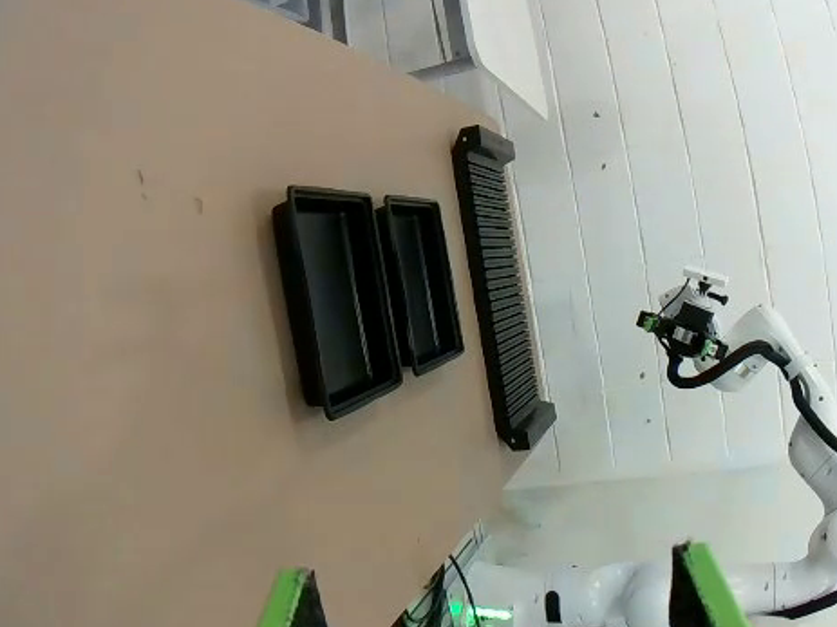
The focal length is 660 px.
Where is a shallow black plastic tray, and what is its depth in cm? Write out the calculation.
Location: (326, 228)
Edge pixels: (318, 189), (356, 408)
Size in the image = sqrt((356 - 318)^2 + (408 - 189)^2) = 222 px
True size ≈ 19.0 cm
Distance from the camera = focal length * true size / size in the image = 660 * 19.0 / 222 = 56.5 cm
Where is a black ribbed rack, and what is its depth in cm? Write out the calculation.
Location: (523, 414)
Edge pixels: (478, 127), (529, 448)
Size in the image = sqrt((529 - 478)^2 + (448 - 127)^2) = 325 px
True size ≈ 47.4 cm
Distance from the camera = focal length * true size / size in the image = 660 * 47.4 / 325 = 96.3 cm
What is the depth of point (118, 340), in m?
0.340
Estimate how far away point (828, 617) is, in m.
2.045
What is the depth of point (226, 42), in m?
0.443
